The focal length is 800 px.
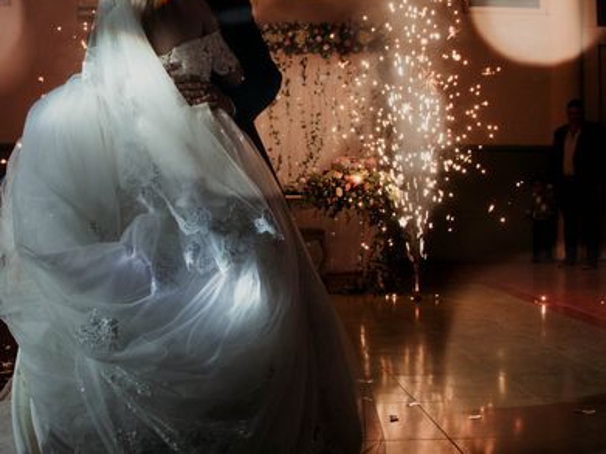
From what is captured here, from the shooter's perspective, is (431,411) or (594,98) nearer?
(431,411)

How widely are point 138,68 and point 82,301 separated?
0.62 metres

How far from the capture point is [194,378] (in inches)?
74.8

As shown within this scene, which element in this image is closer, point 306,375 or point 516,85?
point 306,375

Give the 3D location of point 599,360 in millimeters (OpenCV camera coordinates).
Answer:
(1459, 658, 4120)

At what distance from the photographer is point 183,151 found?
1997 millimetres

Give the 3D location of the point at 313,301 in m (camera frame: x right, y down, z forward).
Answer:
(0.03, 0.21, 2.24)

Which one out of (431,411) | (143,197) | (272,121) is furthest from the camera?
(272,121)

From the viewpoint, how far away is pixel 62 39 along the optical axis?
8664 mm

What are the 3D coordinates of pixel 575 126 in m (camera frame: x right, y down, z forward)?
(2.93, -1.09, 8.89)

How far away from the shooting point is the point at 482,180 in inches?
371

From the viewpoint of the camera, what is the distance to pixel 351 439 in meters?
2.24

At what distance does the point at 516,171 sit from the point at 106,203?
8061mm

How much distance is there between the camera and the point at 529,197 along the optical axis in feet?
31.1

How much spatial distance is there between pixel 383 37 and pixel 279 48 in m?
1.15

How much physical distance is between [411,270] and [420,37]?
2585 millimetres

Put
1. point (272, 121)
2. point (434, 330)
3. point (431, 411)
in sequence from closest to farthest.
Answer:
1. point (431, 411)
2. point (434, 330)
3. point (272, 121)

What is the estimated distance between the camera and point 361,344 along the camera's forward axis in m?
4.58

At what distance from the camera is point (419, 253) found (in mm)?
7376

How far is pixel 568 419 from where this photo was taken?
3.03m

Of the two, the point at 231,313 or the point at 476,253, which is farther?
the point at 476,253

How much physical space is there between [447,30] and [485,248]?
2.55m

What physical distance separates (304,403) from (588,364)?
237 cm
